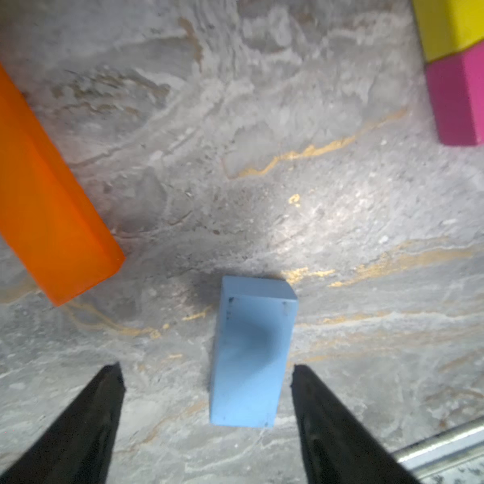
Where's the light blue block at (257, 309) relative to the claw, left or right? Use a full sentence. Aligning the TCP with the light blue block at (257, 309) requires a shift to the right.
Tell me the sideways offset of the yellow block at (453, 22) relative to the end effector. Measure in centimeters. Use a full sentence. The horizontal offset in the image from the tool tip to the yellow block at (453, 22) is 7.0 centimeters right.
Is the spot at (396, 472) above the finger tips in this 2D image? No.
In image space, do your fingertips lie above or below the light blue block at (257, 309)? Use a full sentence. In the shot, the fingertips are below the light blue block at (257, 309).
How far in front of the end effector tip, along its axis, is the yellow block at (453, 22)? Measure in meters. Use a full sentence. The yellow block at (453, 22) lies ahead of the gripper tips, along the gripper axis, by 0.031 meters.
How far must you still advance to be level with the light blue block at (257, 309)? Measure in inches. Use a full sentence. In the gripper's forward direction, the gap from the tips to the light blue block at (257, 309) measures 0.5 inches.
